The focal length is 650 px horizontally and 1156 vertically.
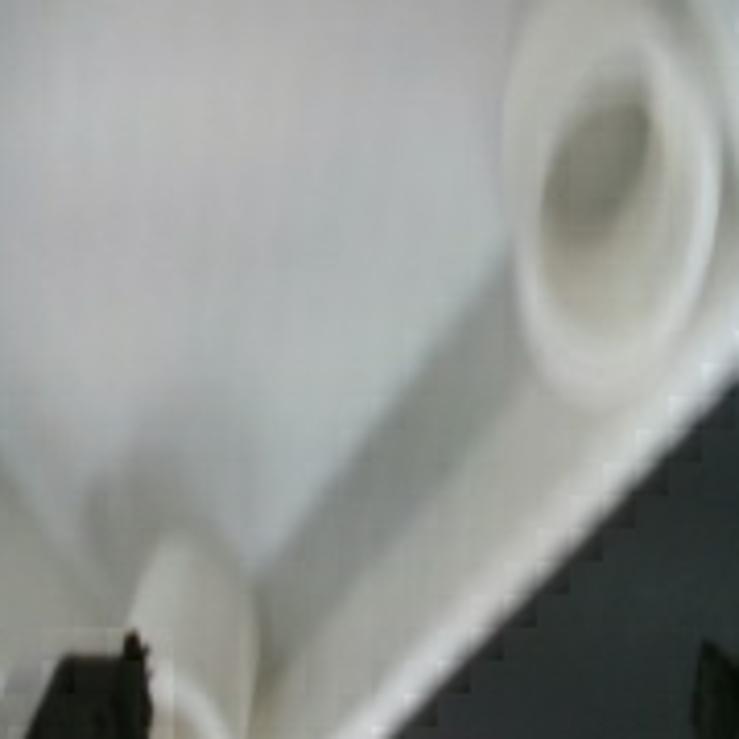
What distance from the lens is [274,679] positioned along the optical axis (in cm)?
17.7

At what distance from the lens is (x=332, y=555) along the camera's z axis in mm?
166

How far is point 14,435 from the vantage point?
16.2 cm

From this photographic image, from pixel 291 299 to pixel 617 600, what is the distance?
0.306 ft

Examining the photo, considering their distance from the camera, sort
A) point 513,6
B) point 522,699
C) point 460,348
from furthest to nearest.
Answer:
point 522,699, point 460,348, point 513,6

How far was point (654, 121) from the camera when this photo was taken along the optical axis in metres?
0.132

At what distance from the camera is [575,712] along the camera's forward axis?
0.177 m

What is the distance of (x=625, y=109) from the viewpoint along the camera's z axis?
0.132m

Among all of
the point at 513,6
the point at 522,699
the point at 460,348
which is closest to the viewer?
the point at 513,6

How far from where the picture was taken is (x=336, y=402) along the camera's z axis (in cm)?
15.5

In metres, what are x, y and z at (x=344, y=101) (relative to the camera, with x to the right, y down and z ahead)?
(-0.005, -0.031, 0.135)

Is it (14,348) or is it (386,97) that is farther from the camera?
(14,348)

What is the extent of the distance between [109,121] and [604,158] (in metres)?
0.104

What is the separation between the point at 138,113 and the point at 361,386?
0.059 m

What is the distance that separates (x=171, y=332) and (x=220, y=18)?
0.043 metres

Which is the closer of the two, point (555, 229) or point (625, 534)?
point (555, 229)

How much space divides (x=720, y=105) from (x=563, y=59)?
3.2 cm

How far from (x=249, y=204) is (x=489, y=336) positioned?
0.056 metres

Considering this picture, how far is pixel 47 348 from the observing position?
0.155m

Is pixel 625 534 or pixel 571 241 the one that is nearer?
pixel 571 241

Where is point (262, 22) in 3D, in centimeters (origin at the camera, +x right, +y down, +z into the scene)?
(-2.2, -3.9, 13.2)

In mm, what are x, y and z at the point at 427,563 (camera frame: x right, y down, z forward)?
(14, 26, 158)

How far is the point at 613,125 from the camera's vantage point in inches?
5.25
